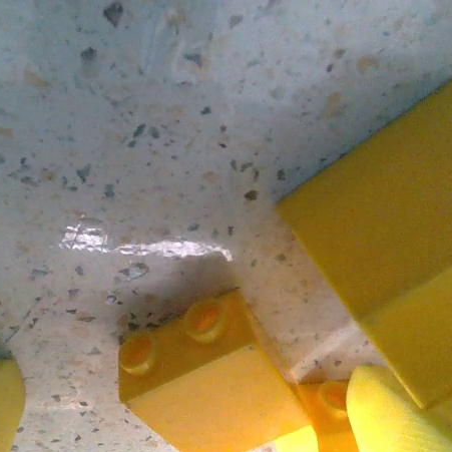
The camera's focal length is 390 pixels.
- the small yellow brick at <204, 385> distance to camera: 8.0 centimetres
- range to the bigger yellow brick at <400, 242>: 5.7 centimetres
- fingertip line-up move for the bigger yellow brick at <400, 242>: Right: 3.2 centimetres and up: 4.6 centimetres
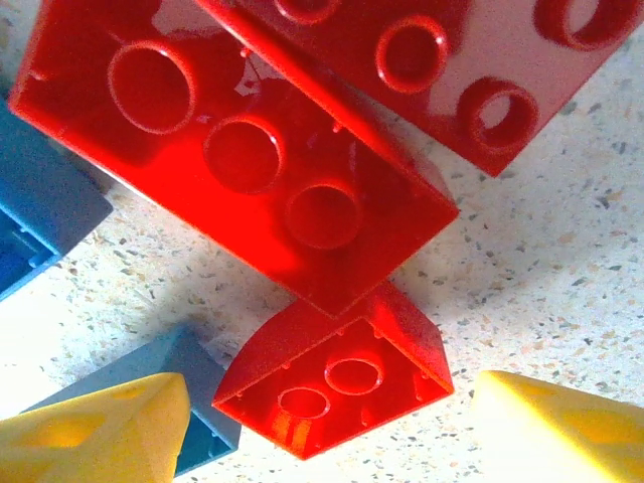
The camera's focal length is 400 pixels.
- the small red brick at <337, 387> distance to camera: 9.0 centimetres
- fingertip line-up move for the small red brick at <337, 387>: Right: 0.2 centimetres and up: 0.3 centimetres
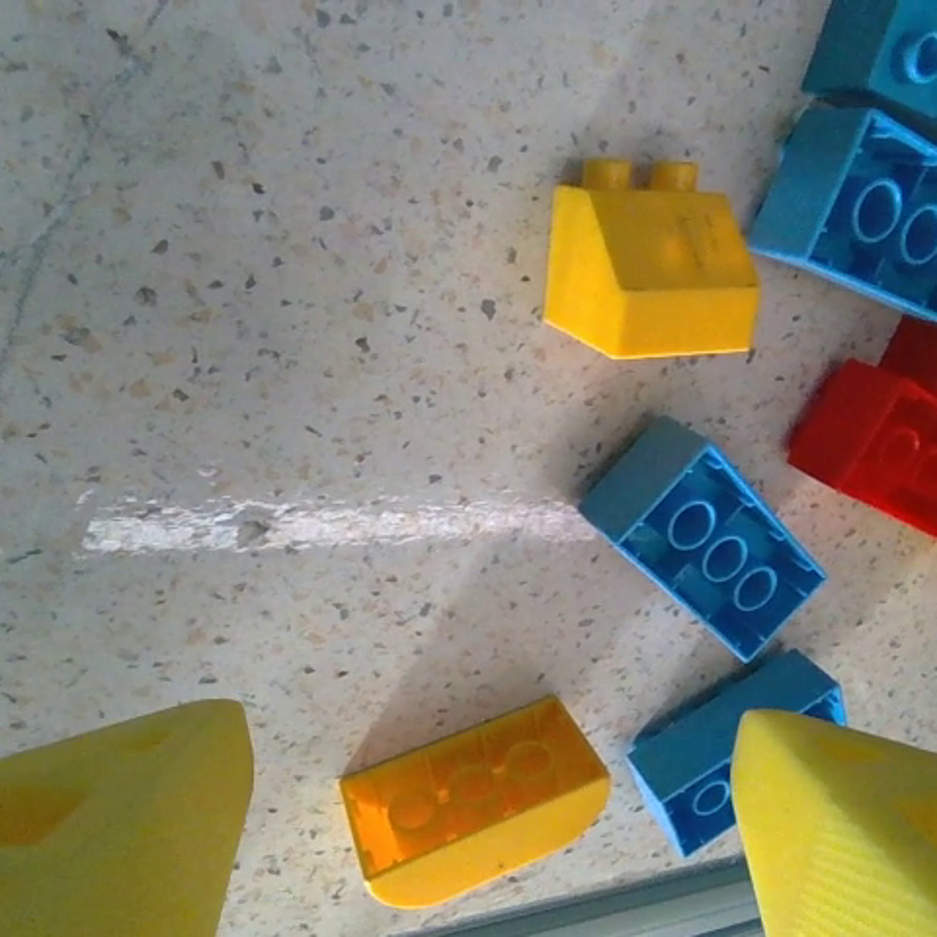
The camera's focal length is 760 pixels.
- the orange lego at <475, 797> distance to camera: 18.9 centimetres
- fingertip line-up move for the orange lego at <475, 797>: Left: 0.4 centimetres and down: 8.6 centimetres
